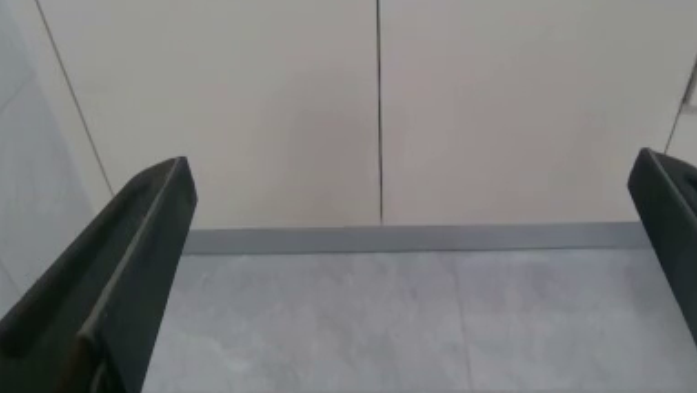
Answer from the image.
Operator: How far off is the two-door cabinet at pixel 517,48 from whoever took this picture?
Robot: About 29.4 in.
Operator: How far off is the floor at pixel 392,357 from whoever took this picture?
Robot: About 35.2 in.
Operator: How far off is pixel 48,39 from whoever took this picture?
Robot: About 29.6 in.
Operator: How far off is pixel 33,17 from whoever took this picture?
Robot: About 28.8 in.
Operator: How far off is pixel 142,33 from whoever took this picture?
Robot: About 29.4 in.
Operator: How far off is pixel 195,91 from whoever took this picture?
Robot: About 31.5 in.
